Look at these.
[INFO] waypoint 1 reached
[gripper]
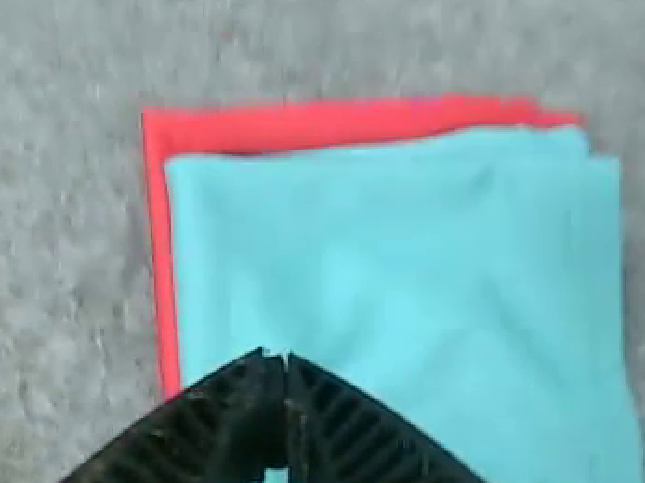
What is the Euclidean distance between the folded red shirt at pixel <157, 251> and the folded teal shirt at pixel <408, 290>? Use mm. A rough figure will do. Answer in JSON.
{"result_mm": 94}
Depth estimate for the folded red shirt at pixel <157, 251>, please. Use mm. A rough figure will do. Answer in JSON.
{"result_mm": 315}
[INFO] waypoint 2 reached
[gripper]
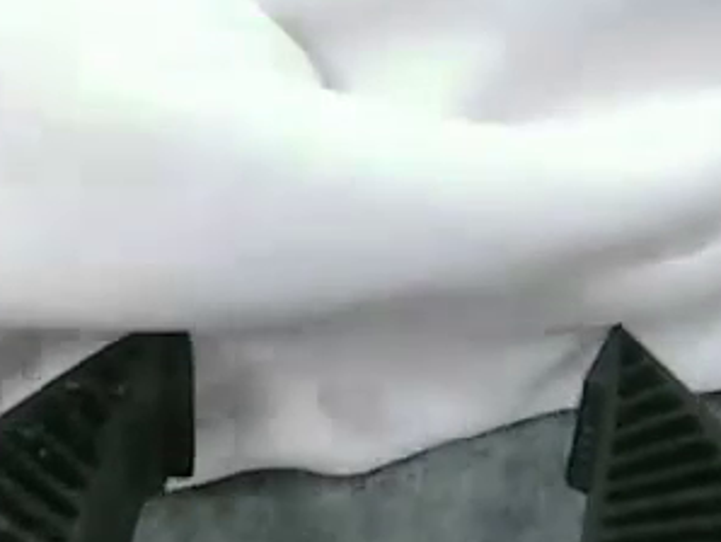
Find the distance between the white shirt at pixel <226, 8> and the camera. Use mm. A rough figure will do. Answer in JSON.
{"result_mm": 127}
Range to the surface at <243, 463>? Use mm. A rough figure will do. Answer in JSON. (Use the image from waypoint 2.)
{"result_mm": 130}
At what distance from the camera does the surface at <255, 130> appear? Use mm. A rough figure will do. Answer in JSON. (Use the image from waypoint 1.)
{"result_mm": 327}
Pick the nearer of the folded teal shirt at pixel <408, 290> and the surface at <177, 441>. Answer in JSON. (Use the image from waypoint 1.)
{"result": "surface at <177, 441>"}
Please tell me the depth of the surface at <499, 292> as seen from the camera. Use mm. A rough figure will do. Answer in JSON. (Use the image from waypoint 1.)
{"result_mm": 301}
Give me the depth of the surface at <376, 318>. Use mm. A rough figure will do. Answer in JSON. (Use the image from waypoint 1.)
{"result_mm": 298}
